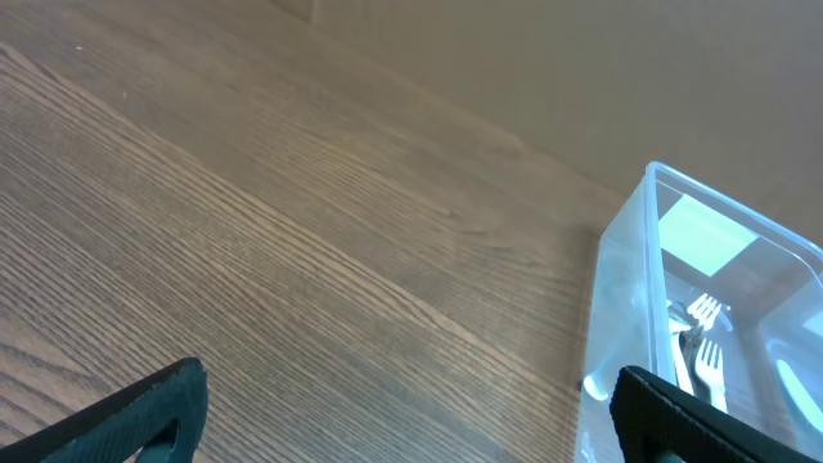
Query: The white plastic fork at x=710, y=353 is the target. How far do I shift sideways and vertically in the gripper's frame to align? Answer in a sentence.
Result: Shift 276 mm to the right and 197 mm down.
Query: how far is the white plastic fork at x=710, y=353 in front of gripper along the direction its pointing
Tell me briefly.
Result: Approximately 226 mm.
